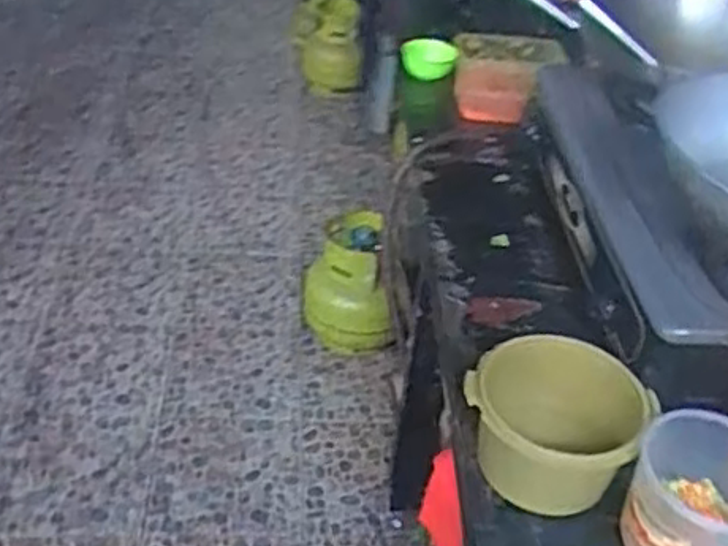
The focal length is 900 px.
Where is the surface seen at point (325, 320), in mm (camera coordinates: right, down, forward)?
(-90, 110, 2115)

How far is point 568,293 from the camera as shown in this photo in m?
1.33

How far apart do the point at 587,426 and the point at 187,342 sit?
1.27 metres

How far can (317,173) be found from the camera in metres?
2.78

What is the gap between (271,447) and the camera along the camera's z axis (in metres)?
1.91

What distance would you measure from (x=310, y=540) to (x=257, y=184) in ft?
4.23

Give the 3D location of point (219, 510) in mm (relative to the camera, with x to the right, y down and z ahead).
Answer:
(-277, 454, 1759)

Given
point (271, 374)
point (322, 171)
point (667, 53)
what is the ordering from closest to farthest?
point (667, 53) < point (271, 374) < point (322, 171)

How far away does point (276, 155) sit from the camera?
284.7 centimetres

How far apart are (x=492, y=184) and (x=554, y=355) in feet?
1.98

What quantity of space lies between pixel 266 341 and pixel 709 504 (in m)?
1.32

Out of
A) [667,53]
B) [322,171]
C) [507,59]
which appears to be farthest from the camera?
[322,171]

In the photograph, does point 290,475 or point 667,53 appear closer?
point 667,53

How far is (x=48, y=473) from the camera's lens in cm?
180.9

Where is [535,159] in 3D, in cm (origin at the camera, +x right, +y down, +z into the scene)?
(29.8, -19.8, 155.2)

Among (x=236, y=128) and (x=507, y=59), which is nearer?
(x=507, y=59)

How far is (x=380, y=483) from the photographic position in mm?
1832

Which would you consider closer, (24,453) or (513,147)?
(513,147)

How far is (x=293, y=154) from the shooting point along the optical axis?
2859 millimetres

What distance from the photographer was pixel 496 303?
1301 millimetres

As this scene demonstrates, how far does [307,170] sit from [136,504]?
51.06 inches

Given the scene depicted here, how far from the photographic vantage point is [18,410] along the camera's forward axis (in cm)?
192.1

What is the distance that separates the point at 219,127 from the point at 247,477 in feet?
4.49
